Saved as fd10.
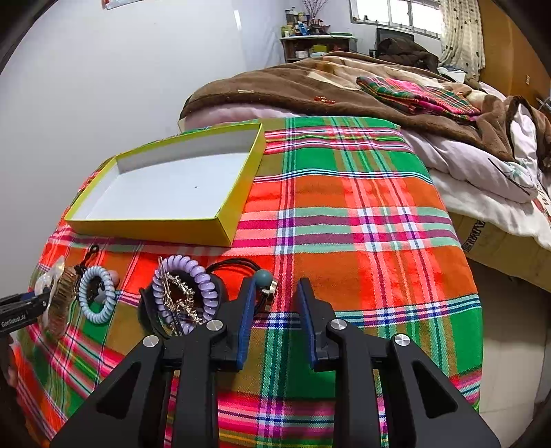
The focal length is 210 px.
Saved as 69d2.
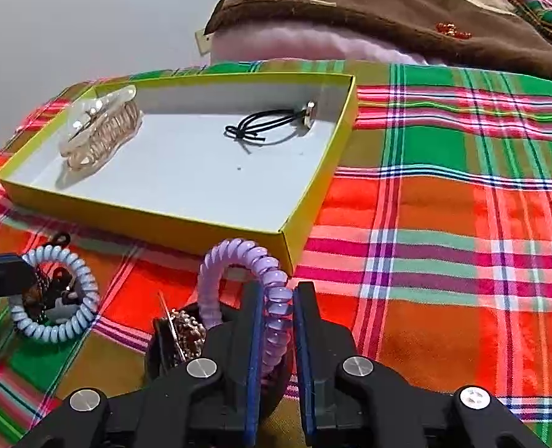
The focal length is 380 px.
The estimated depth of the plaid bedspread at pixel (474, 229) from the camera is 18.0 centimeters.
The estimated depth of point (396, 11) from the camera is 45.1 centimeters.
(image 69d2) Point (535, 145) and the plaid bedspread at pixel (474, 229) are 9.7 centimeters apart.
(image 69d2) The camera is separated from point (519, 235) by 17.0 centimeters.
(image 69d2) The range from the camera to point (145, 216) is 19.4 centimeters.
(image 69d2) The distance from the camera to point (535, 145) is 21.1 centimeters.
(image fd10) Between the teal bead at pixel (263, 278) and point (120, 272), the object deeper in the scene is point (120, 272).
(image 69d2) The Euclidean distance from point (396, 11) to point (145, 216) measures 45.7 centimeters.
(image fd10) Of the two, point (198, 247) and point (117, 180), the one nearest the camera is point (198, 247).
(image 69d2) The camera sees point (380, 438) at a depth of 5.8 centimeters.
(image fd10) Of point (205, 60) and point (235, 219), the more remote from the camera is point (205, 60).
